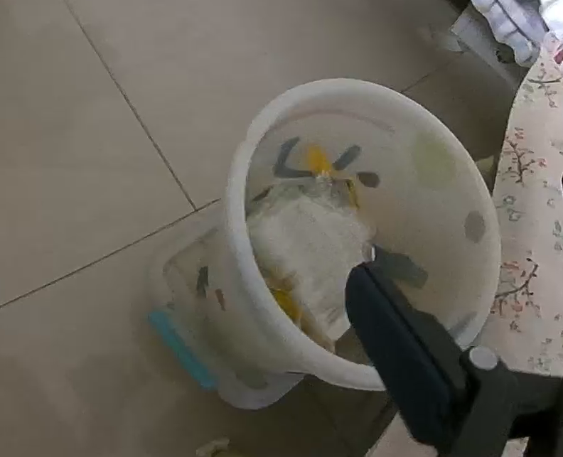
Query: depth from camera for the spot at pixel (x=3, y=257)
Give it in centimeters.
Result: I'd estimate 41.9 centimeters.
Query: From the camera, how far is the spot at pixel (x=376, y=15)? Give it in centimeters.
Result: It's 79.5 centimeters away.
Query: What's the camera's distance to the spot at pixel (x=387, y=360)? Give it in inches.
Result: That's 3.8 inches.
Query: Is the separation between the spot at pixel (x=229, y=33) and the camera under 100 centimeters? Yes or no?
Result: yes
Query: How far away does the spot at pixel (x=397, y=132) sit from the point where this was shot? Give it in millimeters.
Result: 300 millimeters or so.
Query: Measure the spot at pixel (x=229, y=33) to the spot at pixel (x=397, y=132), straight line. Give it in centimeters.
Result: My estimate is 44.5 centimeters.
